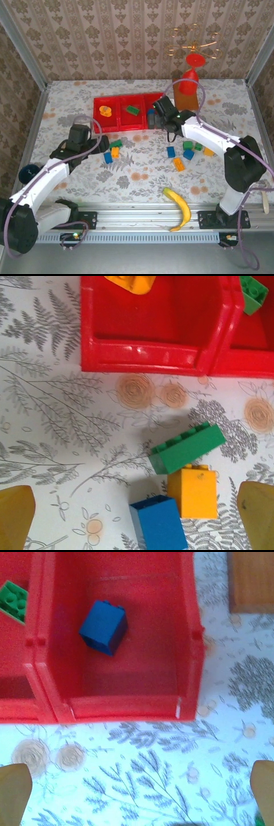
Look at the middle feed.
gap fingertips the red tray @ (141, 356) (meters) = 0.132
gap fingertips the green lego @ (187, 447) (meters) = 0.106
